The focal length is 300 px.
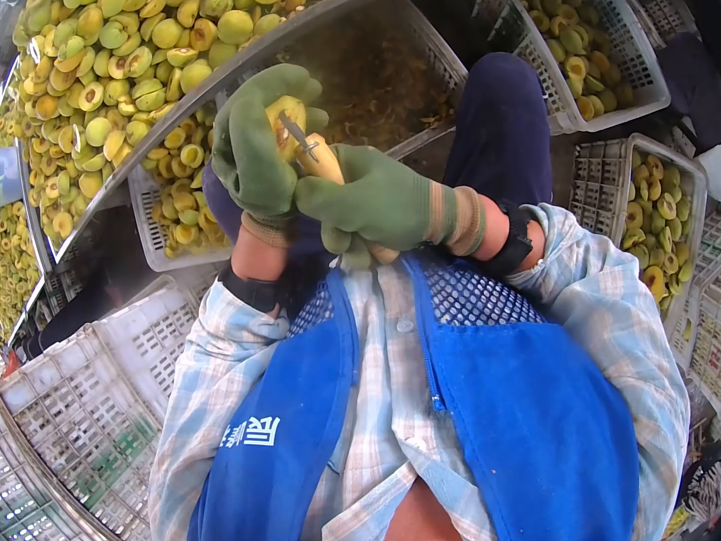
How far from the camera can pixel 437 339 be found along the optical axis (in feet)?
0.58

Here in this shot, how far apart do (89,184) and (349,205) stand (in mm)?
623

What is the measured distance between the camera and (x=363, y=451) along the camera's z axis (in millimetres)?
133

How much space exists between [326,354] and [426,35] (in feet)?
1.77

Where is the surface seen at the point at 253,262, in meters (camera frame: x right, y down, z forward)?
(-0.096, -0.007, 0.261)

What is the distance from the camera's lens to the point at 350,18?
1.739 ft

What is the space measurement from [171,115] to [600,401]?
0.58m

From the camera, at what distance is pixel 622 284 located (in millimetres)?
182

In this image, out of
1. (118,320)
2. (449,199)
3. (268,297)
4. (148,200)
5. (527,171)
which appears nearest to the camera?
(449,199)

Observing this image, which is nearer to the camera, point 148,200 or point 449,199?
point 449,199

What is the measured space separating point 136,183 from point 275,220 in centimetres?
64.0

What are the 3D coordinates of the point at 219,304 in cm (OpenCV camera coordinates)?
(-13.5, 3.4, 26.8)

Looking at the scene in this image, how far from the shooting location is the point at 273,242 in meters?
0.25

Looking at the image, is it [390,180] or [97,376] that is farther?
[97,376]

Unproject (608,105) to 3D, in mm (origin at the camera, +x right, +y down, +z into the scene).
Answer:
(590, -367, 445)

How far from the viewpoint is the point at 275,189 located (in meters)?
0.20

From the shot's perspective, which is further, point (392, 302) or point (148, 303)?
point (148, 303)

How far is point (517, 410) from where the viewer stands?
0.14 m

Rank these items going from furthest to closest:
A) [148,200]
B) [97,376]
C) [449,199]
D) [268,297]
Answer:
1. [148,200]
2. [97,376]
3. [268,297]
4. [449,199]

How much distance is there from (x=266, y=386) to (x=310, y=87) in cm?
22.2

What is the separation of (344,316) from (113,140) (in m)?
0.51

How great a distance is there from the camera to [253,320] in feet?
0.90

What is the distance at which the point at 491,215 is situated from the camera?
0.698ft
